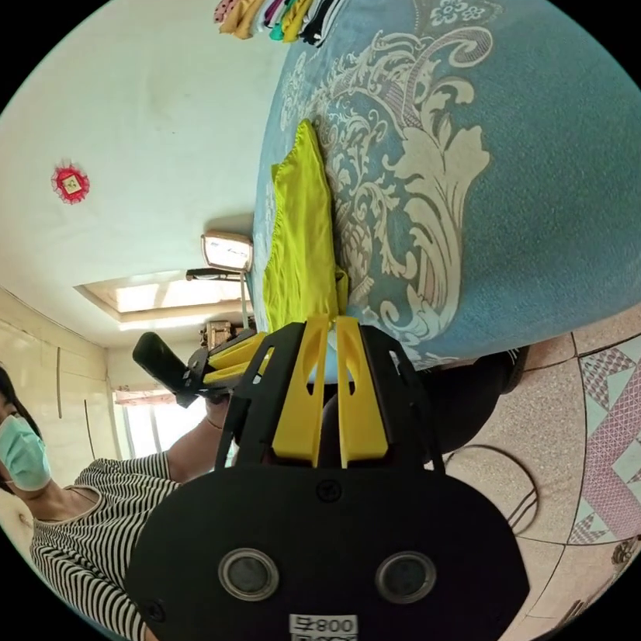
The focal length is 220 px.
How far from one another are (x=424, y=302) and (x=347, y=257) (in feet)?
0.457

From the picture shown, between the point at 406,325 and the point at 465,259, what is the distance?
87 millimetres

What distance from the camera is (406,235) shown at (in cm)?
16.5

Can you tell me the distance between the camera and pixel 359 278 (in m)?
0.245

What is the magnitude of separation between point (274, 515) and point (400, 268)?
7.29 inches

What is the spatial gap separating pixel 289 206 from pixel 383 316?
36.1 centimetres

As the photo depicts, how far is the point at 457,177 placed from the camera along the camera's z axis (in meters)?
0.108

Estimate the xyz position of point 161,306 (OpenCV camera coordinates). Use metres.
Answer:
(-2.579, -0.227, 3.003)

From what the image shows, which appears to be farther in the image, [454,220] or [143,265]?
[143,265]

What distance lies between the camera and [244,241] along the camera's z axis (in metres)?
1.755

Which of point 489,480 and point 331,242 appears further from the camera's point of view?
point 489,480

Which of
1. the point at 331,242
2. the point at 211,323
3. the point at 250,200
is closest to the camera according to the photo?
the point at 331,242

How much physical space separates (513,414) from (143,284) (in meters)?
3.546

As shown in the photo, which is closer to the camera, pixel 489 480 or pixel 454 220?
pixel 454 220

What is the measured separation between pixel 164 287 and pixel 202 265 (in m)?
0.873

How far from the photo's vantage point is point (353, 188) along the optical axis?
24.1 centimetres

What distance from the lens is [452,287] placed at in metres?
0.138

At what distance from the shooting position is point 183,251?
1.837 m

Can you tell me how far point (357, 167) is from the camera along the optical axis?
0.223m

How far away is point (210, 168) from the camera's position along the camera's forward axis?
1098mm

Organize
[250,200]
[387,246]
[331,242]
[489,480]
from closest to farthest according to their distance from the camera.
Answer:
[387,246] < [331,242] < [489,480] < [250,200]

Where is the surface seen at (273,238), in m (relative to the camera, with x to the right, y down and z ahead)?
(-0.177, -0.305, 0.771)

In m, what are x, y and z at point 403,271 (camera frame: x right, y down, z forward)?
(0.071, -0.042, 0.176)
